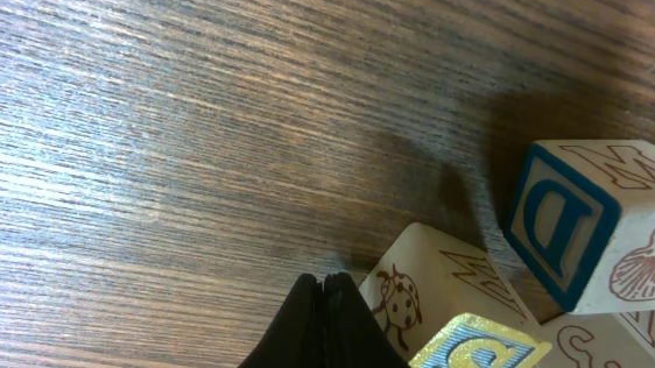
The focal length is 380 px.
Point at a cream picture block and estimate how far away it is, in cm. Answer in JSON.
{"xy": [601, 228], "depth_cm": 7.2}
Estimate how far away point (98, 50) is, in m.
0.074
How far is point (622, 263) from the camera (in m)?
0.074
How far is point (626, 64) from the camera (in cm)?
8.7
